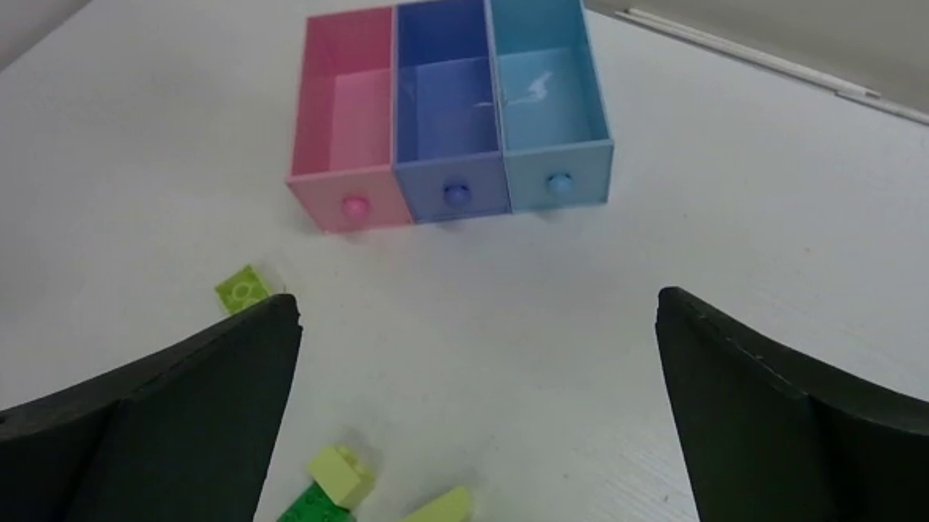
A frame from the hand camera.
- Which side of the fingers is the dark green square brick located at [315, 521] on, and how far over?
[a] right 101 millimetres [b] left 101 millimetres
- [b] left 101 millimetres
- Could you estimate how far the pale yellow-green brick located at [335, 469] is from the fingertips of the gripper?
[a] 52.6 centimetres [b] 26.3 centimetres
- [b] 26.3 centimetres
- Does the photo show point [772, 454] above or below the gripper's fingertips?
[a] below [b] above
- [a] below
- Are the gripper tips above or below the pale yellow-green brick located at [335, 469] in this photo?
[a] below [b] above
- [b] above
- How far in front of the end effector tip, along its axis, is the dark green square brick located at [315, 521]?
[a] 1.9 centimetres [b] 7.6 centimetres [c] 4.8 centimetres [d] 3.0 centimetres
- [a] 1.9 centimetres
